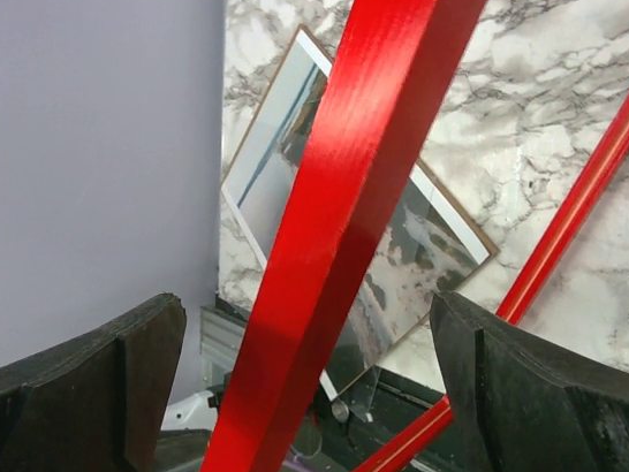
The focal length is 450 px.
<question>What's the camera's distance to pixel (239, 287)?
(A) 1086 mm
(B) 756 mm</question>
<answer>(B) 756 mm</answer>
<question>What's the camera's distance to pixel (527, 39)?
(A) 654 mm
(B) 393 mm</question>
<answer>(B) 393 mm</answer>
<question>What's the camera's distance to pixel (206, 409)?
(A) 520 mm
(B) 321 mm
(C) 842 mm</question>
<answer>(A) 520 mm</answer>
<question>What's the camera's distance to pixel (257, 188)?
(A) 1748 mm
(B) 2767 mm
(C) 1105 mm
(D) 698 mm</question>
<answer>(D) 698 mm</answer>
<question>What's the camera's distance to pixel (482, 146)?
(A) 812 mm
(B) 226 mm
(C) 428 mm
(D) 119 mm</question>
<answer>(C) 428 mm</answer>
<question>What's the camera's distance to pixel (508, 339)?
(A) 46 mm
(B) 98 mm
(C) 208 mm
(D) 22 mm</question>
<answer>(B) 98 mm</answer>
